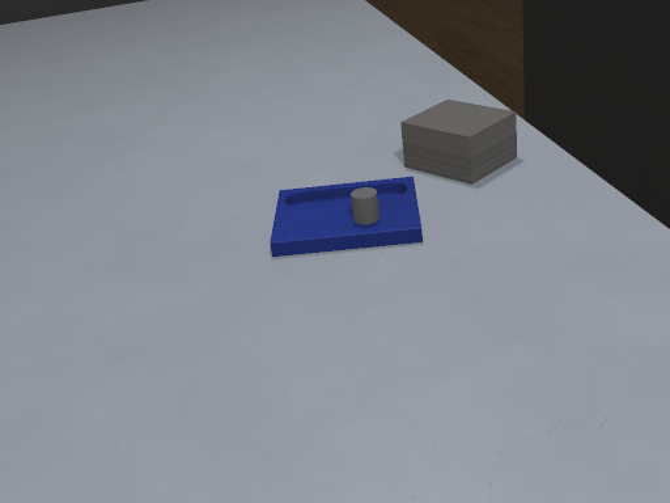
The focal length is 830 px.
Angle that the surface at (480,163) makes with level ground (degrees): 90
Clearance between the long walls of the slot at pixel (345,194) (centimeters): 2.2
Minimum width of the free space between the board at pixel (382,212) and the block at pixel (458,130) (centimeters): 2.5
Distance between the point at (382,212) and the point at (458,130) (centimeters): 8.8
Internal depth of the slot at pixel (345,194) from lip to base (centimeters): 0.7
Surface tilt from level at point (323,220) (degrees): 0
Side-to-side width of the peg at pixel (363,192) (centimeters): 1.6
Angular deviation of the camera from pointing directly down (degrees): 62
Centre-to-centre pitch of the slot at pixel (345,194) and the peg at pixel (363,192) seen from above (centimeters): 4.1
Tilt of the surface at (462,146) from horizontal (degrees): 90
